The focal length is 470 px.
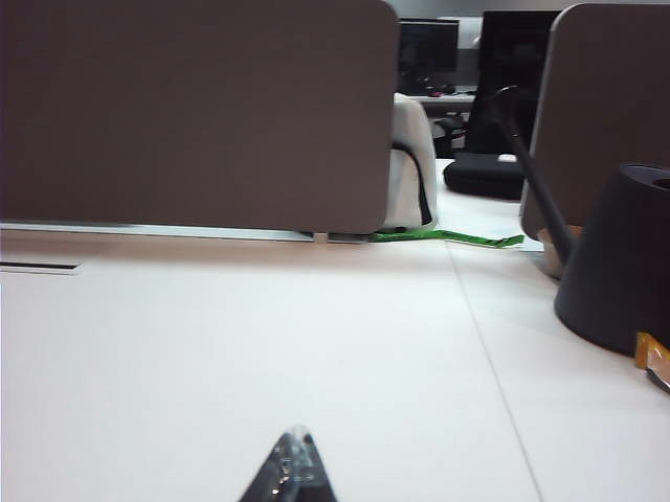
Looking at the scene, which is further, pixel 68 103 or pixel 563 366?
pixel 68 103

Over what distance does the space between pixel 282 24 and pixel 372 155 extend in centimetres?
20.7

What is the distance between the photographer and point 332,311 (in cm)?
55.0

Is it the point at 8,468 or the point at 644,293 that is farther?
the point at 644,293

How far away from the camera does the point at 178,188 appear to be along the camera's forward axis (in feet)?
2.351

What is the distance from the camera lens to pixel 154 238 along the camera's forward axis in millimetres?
749

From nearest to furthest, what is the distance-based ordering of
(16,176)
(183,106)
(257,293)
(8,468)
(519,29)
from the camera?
(8,468) → (257,293) → (183,106) → (16,176) → (519,29)

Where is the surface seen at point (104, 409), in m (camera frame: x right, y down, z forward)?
(-0.194, 0.131, 0.393)

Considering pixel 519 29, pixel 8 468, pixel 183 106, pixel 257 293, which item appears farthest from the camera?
pixel 519 29

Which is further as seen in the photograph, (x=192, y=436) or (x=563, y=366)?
(x=563, y=366)

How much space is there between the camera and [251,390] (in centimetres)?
41.8

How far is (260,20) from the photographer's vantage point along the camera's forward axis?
61.9cm

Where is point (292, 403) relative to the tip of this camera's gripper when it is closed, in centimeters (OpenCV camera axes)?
(-3.2, 9.3, 30.8)

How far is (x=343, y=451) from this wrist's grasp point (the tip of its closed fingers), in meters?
0.285

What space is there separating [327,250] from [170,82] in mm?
321

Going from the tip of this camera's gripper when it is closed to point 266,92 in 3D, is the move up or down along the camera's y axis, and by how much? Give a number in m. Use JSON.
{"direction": "up", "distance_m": 0.252}

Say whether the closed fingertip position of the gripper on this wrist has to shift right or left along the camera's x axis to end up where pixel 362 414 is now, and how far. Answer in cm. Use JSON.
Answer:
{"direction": "right", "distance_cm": 2.7}

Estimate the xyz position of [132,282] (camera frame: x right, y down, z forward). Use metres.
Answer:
(-0.265, 0.042, 0.607)

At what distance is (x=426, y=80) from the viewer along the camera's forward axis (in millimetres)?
3687

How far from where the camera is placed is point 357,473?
0.338m

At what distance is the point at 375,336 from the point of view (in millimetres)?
503

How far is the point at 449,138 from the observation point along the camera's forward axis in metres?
3.282

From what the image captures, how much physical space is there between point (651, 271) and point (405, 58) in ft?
11.607

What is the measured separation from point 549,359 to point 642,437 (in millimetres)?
109

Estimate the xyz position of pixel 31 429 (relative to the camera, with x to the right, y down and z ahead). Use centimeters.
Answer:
(-24.0, 14.0, 37.0)

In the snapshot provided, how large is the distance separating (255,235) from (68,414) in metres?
0.422

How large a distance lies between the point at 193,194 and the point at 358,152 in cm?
25.7
